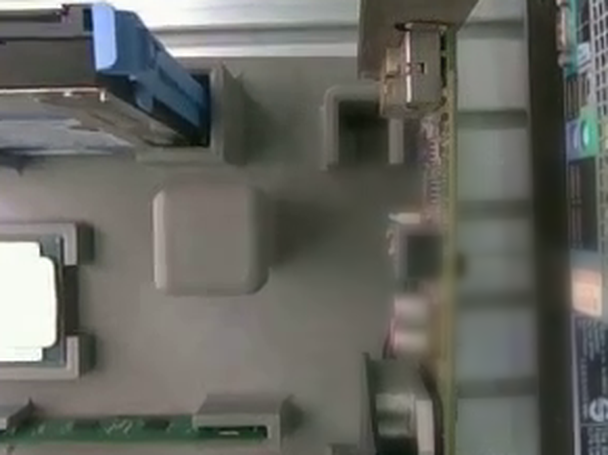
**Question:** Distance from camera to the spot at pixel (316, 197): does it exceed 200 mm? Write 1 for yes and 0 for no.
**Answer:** 1

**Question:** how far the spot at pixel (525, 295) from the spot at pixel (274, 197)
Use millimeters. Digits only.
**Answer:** 120

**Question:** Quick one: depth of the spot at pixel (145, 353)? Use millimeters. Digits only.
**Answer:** 364

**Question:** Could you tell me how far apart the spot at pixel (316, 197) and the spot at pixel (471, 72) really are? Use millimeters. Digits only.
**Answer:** 88

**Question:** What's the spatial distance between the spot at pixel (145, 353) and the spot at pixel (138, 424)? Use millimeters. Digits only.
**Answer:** 31

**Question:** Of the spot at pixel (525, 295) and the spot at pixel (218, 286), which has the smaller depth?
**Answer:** spot at pixel (218, 286)

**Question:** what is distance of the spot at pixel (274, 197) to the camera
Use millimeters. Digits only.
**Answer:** 361

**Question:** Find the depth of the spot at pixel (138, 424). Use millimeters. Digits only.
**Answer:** 352

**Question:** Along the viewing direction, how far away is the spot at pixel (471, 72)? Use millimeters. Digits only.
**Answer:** 362

